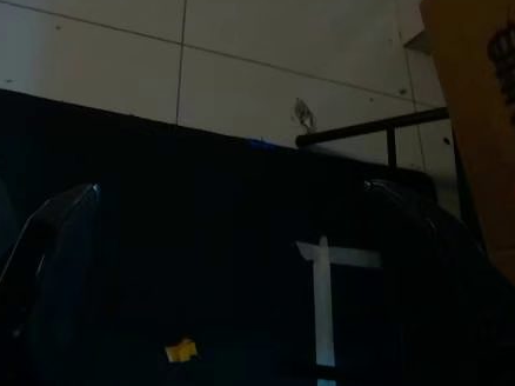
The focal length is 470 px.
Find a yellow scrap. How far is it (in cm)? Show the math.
Pixel: (181, 351)
Opposite edges: (167, 358), (195, 345)
Apparent size = √((195 − 167)² + (358 − 345)²) = 31 px
Real size ≈ 4.6 cm
Depth = focal length × real size / apparent size = 470 × 4.6 / 31 = 69.7 cm
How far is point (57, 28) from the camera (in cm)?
88.1
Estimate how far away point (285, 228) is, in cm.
86.9
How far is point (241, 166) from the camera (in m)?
0.891
